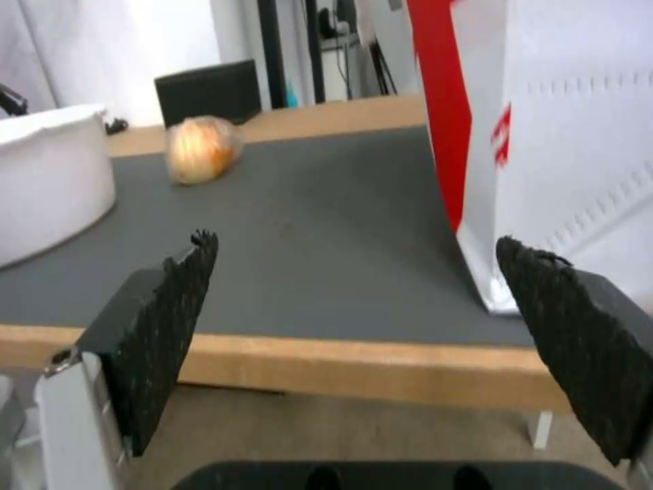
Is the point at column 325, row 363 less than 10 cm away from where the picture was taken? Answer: Nope
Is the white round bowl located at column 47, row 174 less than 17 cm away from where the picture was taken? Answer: Nope
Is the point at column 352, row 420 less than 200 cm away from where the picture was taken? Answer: Yep
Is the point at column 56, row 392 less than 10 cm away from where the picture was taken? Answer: Yep
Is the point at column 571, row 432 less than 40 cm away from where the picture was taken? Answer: Nope
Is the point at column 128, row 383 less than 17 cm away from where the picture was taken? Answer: Yep
